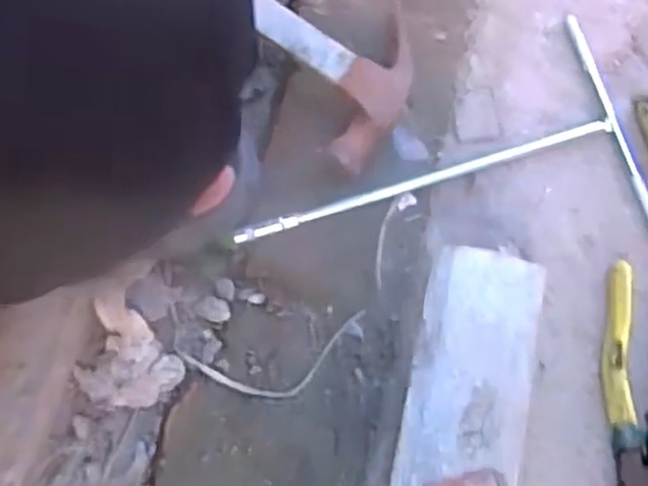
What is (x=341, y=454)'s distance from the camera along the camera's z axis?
510 millimetres

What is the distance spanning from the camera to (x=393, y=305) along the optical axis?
524 mm

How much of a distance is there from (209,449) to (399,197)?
22.4 cm

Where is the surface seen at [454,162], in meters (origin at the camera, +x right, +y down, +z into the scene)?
(0.098, -0.060, 0.540)

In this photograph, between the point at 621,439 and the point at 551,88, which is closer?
the point at 621,439

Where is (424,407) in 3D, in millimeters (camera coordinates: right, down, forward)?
(63, 103, 459)

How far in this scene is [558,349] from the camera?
19.58 inches

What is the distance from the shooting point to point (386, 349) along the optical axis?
1.703 ft

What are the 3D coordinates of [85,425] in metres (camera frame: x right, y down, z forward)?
(-0.172, 0.132, 0.558)

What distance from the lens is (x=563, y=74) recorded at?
0.546 m

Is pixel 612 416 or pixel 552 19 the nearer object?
pixel 612 416

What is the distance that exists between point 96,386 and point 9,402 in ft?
0.187

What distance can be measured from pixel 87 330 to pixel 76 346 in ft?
0.044

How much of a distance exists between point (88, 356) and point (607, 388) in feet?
1.231

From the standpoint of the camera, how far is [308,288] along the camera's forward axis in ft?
1.782

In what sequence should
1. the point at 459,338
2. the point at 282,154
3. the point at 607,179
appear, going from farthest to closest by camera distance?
the point at 282,154 → the point at 607,179 → the point at 459,338

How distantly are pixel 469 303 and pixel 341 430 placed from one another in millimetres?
131

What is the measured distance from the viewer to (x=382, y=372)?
517mm

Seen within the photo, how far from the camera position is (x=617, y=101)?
0.529m

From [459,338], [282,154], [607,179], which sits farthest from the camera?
[282,154]

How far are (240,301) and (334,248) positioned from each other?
0.259ft

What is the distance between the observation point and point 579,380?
1.602 feet

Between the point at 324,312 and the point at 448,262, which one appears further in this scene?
the point at 324,312
